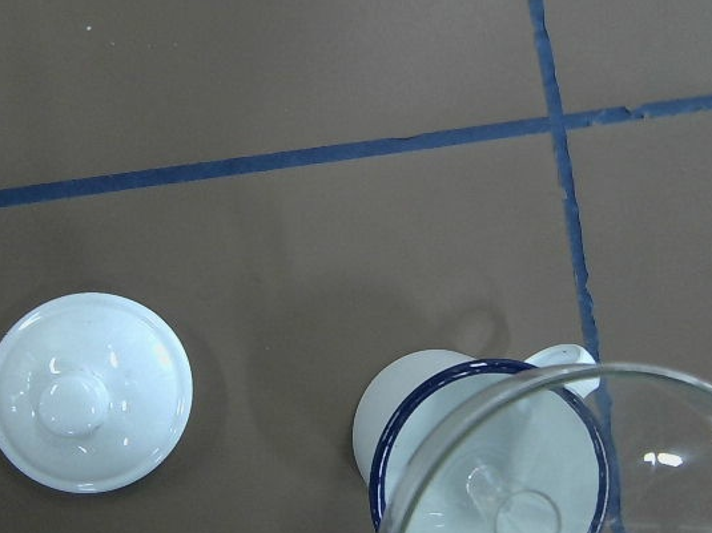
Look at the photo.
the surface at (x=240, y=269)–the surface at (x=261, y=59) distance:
125 millimeters.
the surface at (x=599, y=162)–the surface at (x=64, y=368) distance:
338 millimeters.
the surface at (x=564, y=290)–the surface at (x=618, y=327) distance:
42 millimeters.
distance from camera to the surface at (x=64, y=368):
326 millimeters.
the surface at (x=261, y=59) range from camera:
362 millimeters.
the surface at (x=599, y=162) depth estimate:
394 millimeters.
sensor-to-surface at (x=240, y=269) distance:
358 millimeters.
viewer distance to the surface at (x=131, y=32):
350 millimeters.
